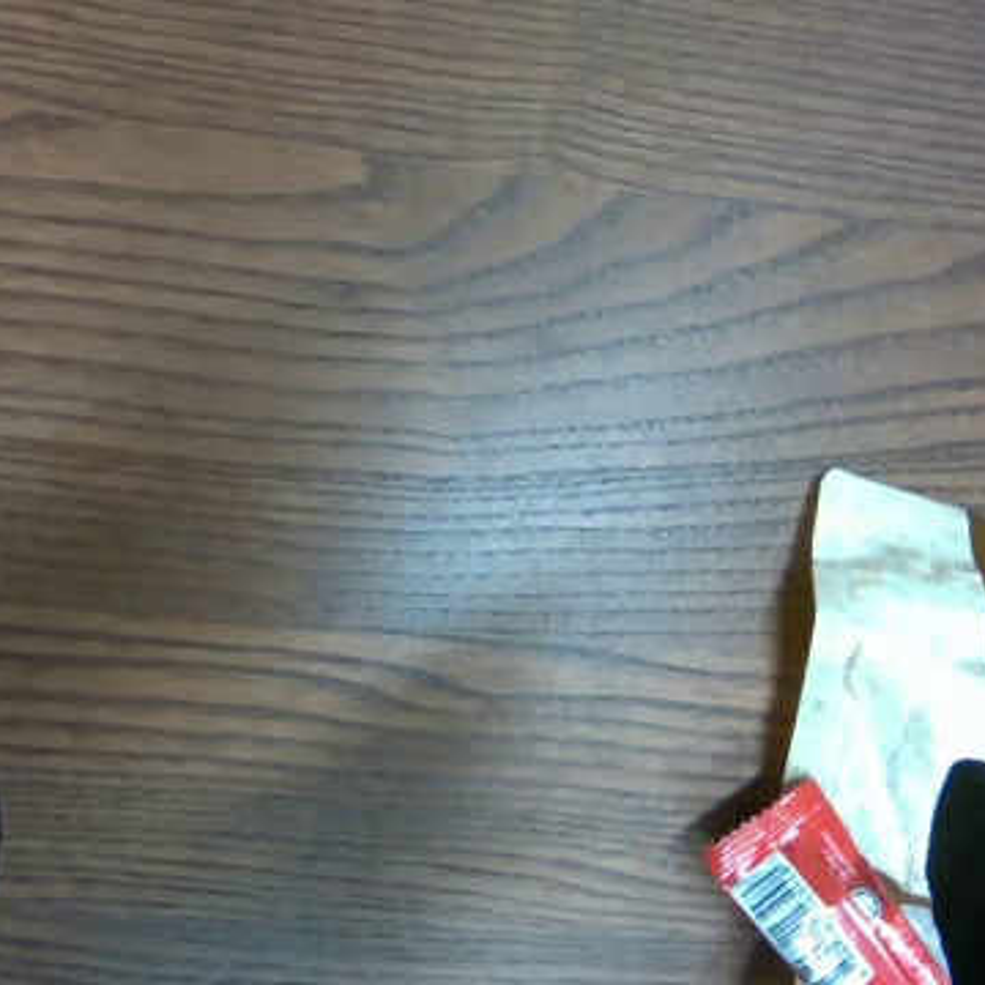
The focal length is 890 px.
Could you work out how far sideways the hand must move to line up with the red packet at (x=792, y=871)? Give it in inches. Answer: right by 3.2in
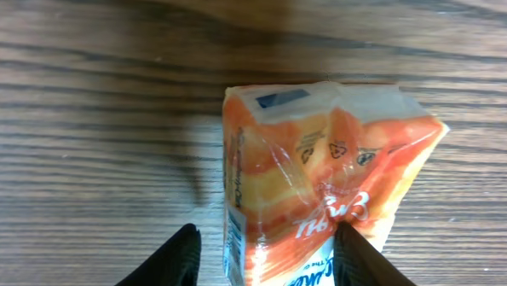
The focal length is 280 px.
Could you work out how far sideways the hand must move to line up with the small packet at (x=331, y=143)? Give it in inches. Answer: right by 0.8in
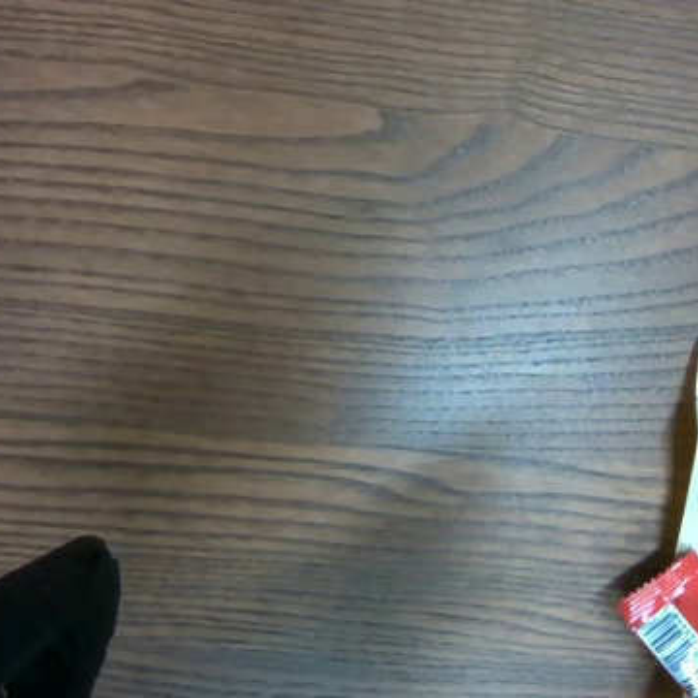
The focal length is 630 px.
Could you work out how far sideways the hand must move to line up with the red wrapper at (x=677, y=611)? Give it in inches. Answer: right by 3.2in
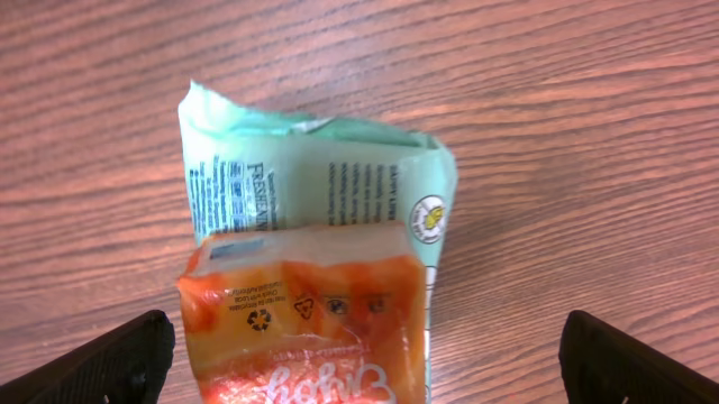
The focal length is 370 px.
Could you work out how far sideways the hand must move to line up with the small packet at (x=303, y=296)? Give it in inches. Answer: left by 0.4in
